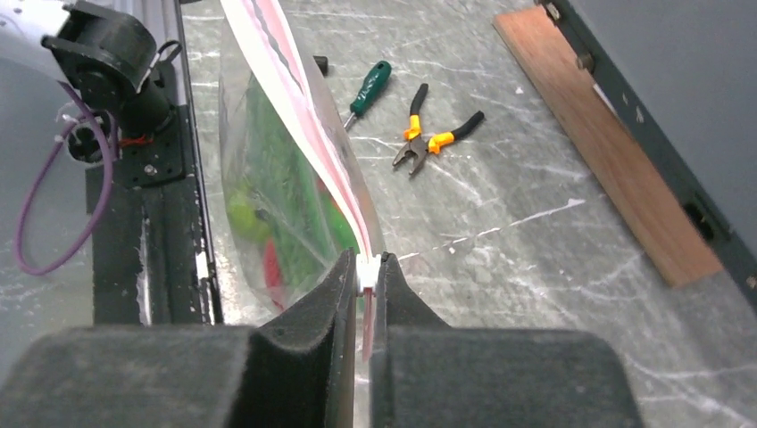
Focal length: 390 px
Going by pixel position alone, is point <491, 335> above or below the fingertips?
below
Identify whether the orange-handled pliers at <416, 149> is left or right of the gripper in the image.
right
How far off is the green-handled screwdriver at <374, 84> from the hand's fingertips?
40.9 centimeters
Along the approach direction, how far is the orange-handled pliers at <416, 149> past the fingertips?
28.7 centimeters
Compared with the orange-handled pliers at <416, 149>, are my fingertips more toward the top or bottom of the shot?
bottom
